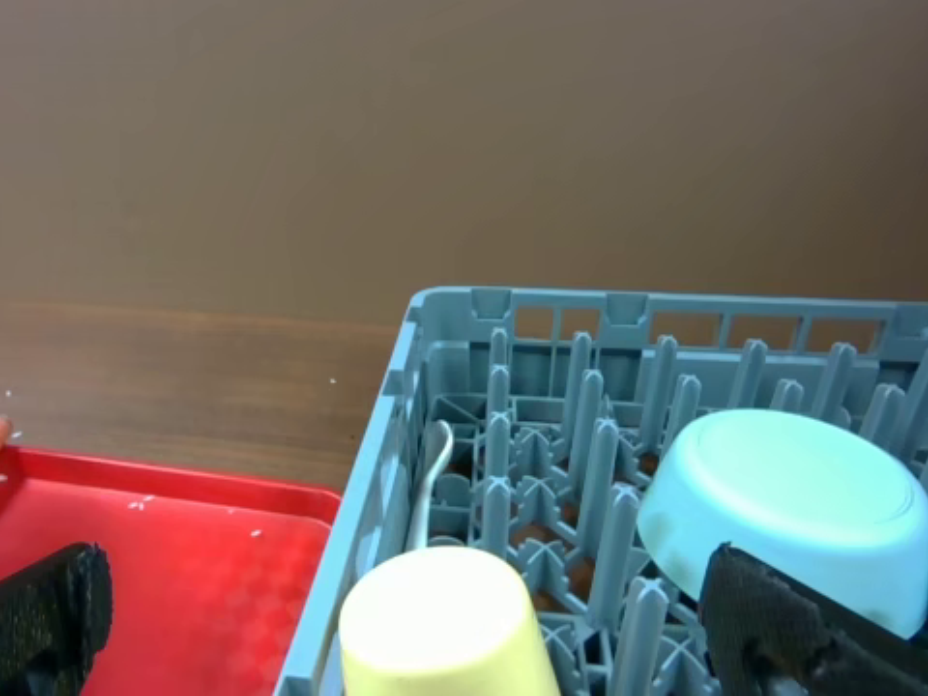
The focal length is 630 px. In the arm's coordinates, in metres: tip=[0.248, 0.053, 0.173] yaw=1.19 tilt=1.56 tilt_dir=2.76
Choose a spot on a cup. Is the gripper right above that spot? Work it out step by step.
Cup: pixel (437, 627)
Spot straight below the gripper: below the picture
Error right in the picture ~ 0.009 m
Error up in the picture ~ 0.051 m
Picture right, in the arm's axes = (cos(yaw), sin(yaw)) = (cos(1.19), sin(1.19)) = (0.372, 0.928)
Picture up, in the arm's axes = (-sin(yaw), cos(yaw)) = (-0.928, 0.372)
Move = error right * picture right + error up * picture up = 0.009 * (0.372, 0.928) + 0.051 * (-0.928, 0.372) = (-0.044, 0.027) m
Goal = tip + move = (0.248, 0.053) + (-0.044, 0.027) = (0.204, 0.080) m
Length of the move = sqrt((-0.044)**2 + 0.027**2) = 0.052 m
Lined up (within 0.02 m)? 0.052 >= 0.02, so no
